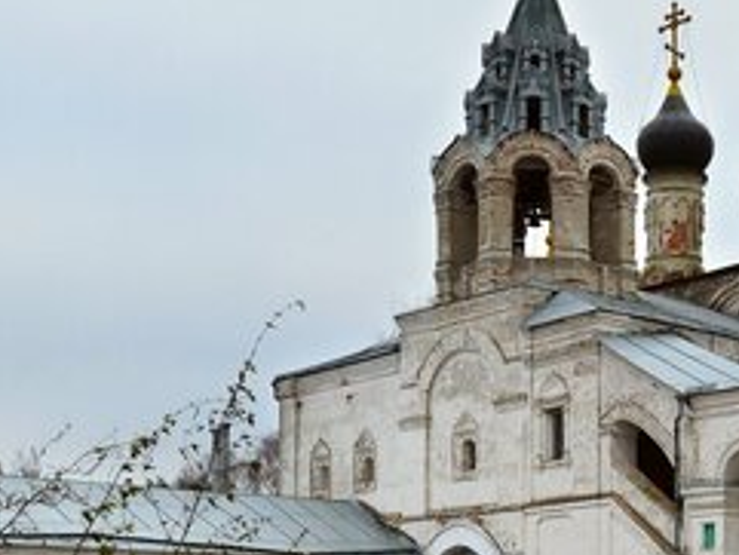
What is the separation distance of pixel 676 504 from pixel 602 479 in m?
1.35

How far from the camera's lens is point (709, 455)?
892 inches

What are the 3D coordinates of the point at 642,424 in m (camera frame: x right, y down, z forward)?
(3.67, 1.99, 24.10)

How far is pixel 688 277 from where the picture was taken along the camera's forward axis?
106 ft

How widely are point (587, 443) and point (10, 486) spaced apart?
7.75 m

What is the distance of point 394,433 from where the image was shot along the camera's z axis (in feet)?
94.9

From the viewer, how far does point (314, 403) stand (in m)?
31.2

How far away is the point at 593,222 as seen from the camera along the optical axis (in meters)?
28.5

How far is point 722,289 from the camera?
31.0 meters

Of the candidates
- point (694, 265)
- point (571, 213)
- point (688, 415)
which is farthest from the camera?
point (694, 265)

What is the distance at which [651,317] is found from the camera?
25971 millimetres

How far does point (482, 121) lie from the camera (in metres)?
28.7

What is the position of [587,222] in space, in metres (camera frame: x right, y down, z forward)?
(3.37, -0.86, 27.85)

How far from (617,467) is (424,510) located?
4.28 m

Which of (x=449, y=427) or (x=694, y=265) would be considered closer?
(x=449, y=427)

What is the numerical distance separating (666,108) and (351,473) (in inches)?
381

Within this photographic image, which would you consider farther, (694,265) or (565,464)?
(694,265)

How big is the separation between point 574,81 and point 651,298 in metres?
3.71

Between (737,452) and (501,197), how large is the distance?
6991 mm

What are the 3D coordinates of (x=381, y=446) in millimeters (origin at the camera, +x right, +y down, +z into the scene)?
(205, 2714, 29179)

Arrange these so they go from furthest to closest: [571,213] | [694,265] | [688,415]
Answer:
[694,265] > [571,213] > [688,415]

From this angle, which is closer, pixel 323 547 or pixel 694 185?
pixel 323 547

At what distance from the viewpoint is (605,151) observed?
28.1 meters
